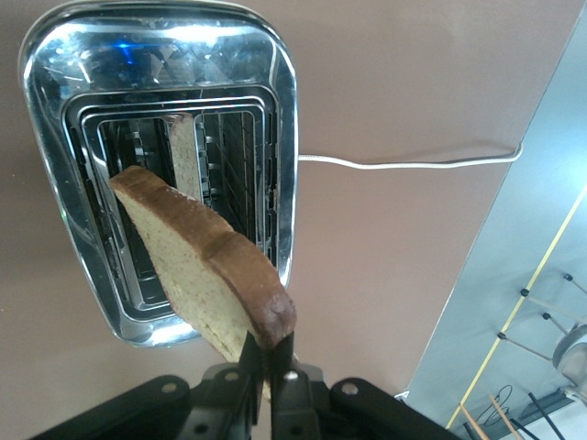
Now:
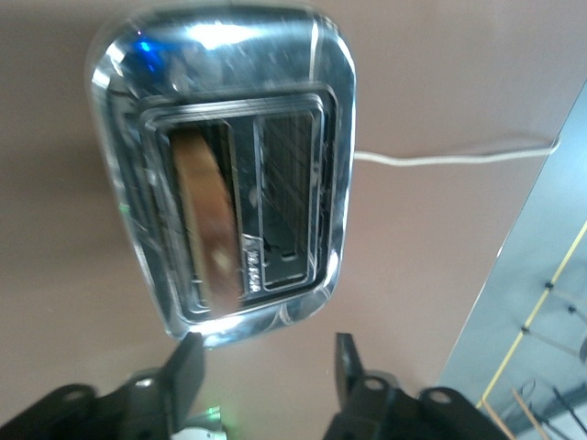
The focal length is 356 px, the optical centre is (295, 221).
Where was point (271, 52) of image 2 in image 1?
[206, 51]
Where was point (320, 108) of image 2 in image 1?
[261, 108]
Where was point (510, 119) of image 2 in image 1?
[473, 127]
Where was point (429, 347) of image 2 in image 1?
[399, 351]
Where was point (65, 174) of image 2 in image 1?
[17, 170]
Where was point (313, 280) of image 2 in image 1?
hidden
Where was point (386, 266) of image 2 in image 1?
[354, 269]
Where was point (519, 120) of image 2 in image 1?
[482, 128]
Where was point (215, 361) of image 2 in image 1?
[180, 364]
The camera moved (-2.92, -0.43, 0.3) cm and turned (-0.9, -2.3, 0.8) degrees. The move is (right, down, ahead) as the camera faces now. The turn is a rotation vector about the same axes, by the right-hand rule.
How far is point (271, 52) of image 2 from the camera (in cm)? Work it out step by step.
Same point in image 1: (206, 51)
Lens distortion: small
Corrected for the turn = (206, 51) rotated by (0.9, 2.3, -0.8) degrees = (218, 47)
Shift in x = 218 - 271 = -53 px
Pixels from centre = 218 - 295 = -77 px
Depth = (focal length * move right - pixels from centre * move ahead) / shift = (356 * (-2.92) - (-77) * 0.3) / (-53) = (-1039.52 - (-23.1)) / (-53) = -1016.42 / (-53) = 19.2 cm
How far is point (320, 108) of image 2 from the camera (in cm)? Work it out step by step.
Same point in image 1: (261, 108)
Lens distortion: small
Corrected for the turn = (261, 108) rotated by (0.9, 2.3, -0.8) degrees = (274, 103)
Shift in x = 274 - 320 = -46 px
Pixels from centre = 274 - 295 = -21 px
Depth = (focal length * move right - pixels from centre * move ahead) / shift = (356 * (-2.92) - (-21) * 0.3) / (-46) = (-1039.52 - (-6.3)) / (-46) = -1033.22 / (-46) = 22.5 cm
